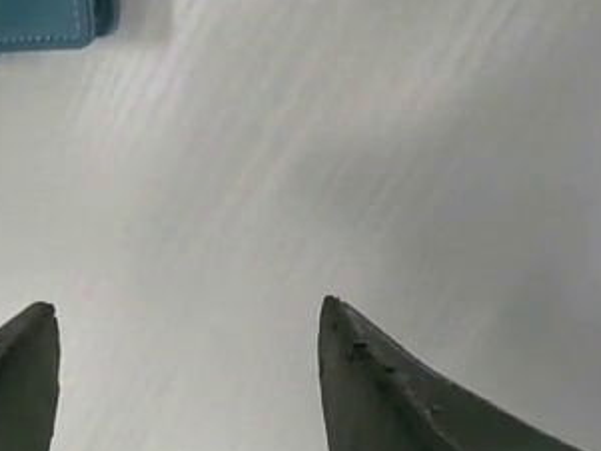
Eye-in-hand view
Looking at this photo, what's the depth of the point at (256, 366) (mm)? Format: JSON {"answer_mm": 214}
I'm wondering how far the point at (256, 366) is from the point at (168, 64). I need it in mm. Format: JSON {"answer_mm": 85}
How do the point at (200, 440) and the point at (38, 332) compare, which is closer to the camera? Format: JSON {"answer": "point at (38, 332)"}
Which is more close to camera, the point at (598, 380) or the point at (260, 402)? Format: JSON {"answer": "point at (598, 380)"}
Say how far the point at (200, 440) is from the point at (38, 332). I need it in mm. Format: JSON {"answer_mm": 114}
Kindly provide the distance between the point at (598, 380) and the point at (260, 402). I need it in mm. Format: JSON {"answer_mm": 85}
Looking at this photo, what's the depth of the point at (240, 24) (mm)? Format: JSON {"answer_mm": 194}
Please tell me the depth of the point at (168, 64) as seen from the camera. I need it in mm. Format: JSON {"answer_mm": 204}
